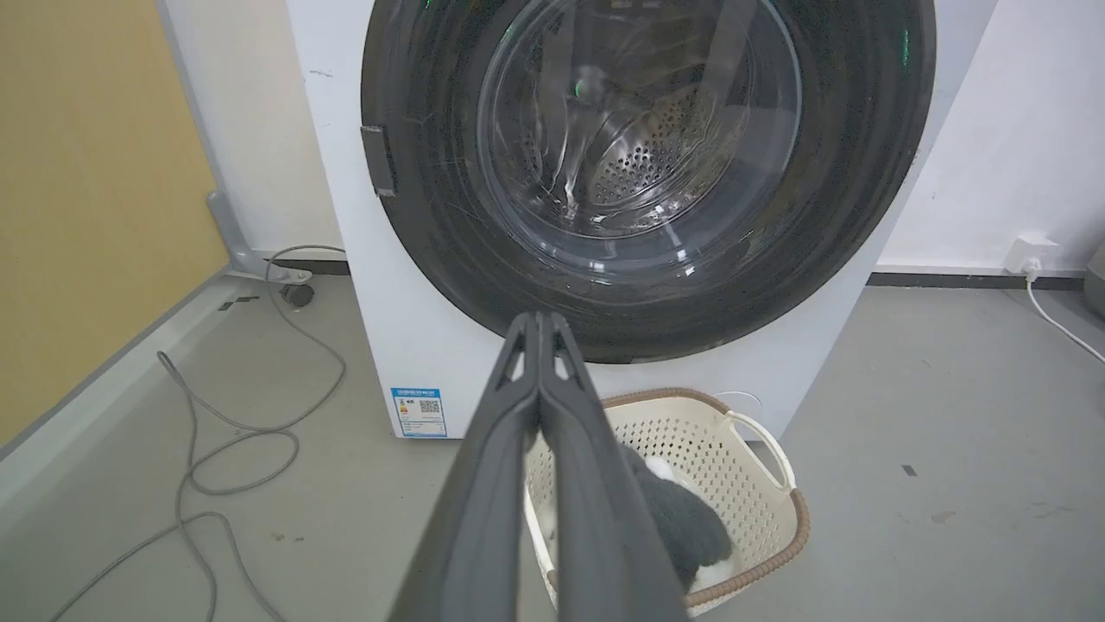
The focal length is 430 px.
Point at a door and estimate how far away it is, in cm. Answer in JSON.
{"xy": [431, 259], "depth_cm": 44.4}
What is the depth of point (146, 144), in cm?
76.2
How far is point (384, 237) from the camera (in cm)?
46.0
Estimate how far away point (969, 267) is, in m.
1.105
